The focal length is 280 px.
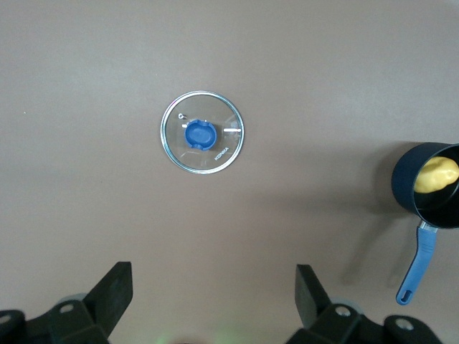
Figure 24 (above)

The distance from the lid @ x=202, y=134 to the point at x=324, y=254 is 39.2 cm.
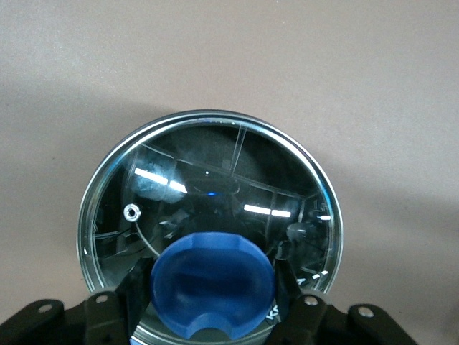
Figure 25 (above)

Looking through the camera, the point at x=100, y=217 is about 17.9 cm away.
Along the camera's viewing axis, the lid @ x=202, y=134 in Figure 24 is 53.1 cm out.
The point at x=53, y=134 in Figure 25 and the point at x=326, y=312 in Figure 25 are 25.3 cm apart.
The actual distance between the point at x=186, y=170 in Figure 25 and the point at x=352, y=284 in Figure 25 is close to 21.5 cm.
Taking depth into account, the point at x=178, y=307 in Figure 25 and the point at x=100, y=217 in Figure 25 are 8.1 cm apart.
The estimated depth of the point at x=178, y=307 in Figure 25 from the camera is 13.8 cm.
